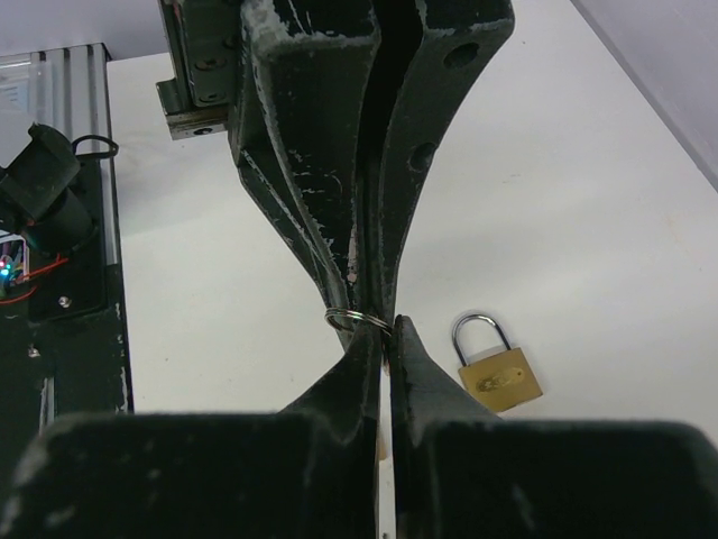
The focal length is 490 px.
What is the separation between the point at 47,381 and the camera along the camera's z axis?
18.27 inches

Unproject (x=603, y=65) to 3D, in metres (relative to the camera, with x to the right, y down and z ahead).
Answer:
(0.358, -0.299, 0.684)

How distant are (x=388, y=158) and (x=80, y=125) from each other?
24.59 inches

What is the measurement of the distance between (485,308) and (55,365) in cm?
42.0

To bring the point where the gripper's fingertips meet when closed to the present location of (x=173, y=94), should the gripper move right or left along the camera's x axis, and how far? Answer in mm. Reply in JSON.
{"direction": "left", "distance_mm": 65}

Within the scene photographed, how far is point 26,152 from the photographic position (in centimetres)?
41.8

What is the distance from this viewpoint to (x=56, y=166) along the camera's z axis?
44.5 centimetres

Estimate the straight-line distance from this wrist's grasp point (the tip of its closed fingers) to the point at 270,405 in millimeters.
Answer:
338

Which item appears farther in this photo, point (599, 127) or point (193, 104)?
point (599, 127)

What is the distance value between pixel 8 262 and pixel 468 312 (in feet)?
1.562

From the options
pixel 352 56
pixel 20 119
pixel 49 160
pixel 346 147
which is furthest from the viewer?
pixel 49 160

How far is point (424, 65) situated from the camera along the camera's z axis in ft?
0.315

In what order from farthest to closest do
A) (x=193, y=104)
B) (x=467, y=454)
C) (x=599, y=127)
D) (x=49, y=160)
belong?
(x=599, y=127) > (x=49, y=160) > (x=193, y=104) > (x=467, y=454)

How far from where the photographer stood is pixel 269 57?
8.2 cm

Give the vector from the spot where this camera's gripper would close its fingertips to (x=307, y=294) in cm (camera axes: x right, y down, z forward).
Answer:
(-6.1, 0.9, 36.1)

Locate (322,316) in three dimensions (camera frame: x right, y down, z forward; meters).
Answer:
(-0.036, 0.047, 0.499)

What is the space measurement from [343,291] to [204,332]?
14.81 inches

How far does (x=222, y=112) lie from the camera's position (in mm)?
156

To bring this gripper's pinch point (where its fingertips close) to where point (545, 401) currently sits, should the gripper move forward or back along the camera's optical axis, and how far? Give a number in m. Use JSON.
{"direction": "forward", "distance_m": 0.306}

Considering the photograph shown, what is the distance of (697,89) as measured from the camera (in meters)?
0.606

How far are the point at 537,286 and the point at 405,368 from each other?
45.3cm

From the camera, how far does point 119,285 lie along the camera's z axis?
0.516 meters

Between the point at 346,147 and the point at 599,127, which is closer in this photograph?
the point at 346,147

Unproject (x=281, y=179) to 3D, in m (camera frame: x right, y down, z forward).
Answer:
(-0.024, -0.028, 0.154)

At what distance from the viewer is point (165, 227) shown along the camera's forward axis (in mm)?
549

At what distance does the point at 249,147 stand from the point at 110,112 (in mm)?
575

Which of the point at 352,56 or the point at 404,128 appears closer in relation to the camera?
the point at 352,56
